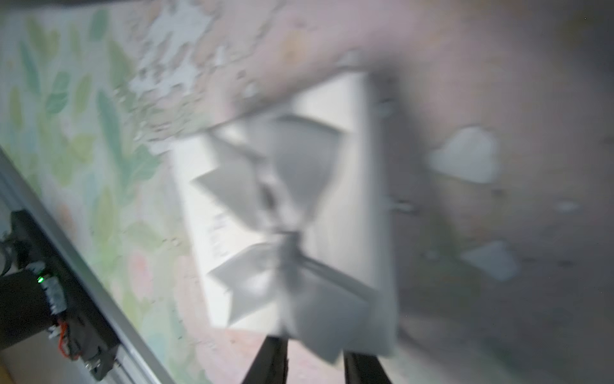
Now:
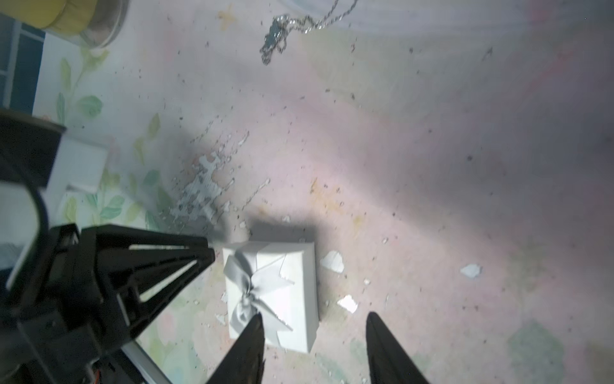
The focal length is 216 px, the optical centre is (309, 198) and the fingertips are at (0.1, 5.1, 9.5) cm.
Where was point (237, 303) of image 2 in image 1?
[242, 255]
